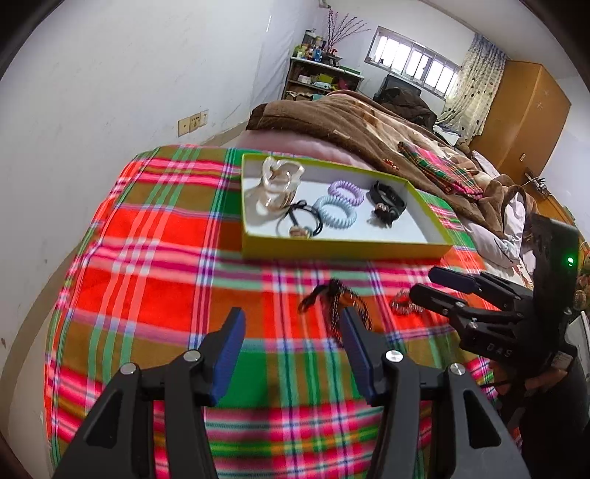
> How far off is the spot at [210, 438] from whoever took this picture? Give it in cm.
About 10.5 cm from the camera.
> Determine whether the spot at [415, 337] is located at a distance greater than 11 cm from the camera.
Yes
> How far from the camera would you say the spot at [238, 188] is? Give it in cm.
The camera is 27.1 cm from the spot at [238, 188].
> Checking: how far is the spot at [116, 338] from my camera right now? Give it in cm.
12.4 cm.
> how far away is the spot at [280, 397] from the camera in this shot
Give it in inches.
About 5.4 in.
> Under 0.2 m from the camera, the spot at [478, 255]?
No
